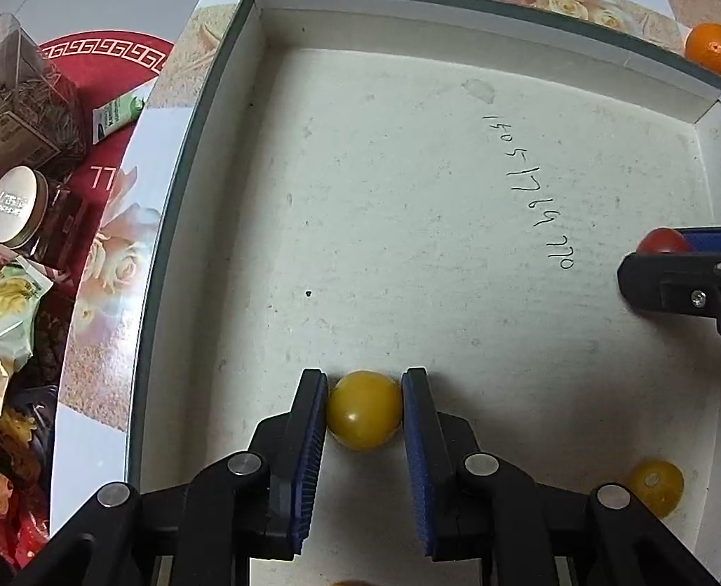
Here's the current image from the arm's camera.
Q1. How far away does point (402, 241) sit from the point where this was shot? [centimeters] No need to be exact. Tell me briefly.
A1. Along the camera's viewing axis, point (402, 241) is 14 cm out.

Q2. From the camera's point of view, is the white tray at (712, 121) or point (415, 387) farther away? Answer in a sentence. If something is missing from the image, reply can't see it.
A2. Between point (415, 387) and the white tray at (712, 121), the one lying at greater depth is the white tray at (712, 121).

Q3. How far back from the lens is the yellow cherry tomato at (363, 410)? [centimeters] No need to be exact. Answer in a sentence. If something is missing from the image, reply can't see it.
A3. The depth of the yellow cherry tomato at (363, 410) is 11 cm.

